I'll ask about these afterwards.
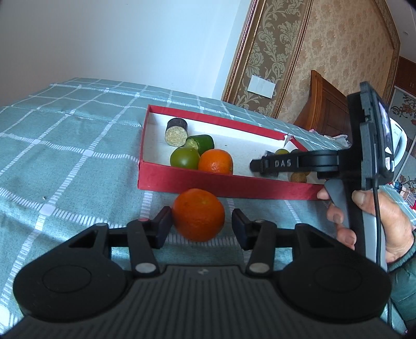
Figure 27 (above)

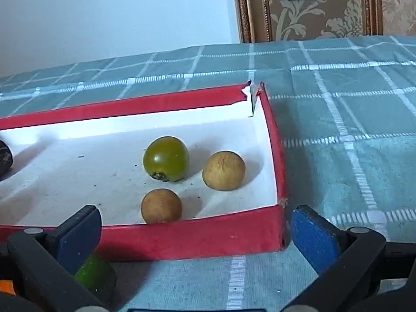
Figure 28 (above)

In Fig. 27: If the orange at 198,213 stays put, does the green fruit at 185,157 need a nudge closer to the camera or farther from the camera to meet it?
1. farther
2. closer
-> 2.
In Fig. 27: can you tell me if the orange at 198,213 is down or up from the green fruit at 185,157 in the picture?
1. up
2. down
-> 2.
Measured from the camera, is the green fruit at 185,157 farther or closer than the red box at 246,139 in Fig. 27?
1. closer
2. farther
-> 1.
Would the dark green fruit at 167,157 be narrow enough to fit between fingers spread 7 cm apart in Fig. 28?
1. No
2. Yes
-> 2.
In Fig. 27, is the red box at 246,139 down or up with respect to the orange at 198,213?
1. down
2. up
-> 2.
